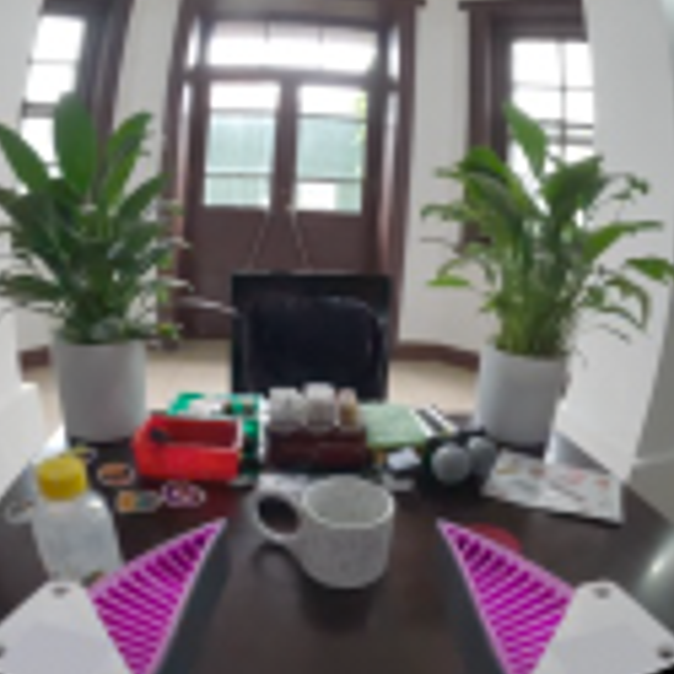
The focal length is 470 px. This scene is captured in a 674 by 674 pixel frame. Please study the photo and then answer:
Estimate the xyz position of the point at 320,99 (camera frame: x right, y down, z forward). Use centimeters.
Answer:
(-13.8, -219.6, 398.0)

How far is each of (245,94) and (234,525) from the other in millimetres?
4202

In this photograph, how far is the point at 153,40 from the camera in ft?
10.79

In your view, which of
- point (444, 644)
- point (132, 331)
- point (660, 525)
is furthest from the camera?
point (132, 331)

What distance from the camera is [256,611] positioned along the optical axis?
15.10 inches

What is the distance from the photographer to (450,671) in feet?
1.05

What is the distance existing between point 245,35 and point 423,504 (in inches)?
174.62

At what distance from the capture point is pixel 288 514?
1.804ft

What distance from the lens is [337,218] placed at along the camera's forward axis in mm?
4295

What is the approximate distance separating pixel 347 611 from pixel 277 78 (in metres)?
4.39

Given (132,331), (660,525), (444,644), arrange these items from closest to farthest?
(444,644)
(660,525)
(132,331)

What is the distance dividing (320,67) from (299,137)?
73.1 centimetres

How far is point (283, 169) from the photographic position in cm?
410.9

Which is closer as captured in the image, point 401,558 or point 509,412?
point 401,558

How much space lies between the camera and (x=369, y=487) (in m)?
0.48

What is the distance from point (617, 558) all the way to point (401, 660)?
1.029 ft

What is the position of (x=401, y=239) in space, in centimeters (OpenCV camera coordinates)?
(57.9, -86.7, 412.9)

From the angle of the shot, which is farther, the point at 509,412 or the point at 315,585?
the point at 509,412

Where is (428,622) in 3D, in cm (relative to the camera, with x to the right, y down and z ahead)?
(8.8, 26.9, 38.1)

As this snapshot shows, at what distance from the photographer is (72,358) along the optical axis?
65.7 centimetres

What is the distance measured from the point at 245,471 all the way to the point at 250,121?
397.6cm

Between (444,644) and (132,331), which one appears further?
(132,331)

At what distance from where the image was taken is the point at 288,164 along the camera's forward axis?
4.10 m
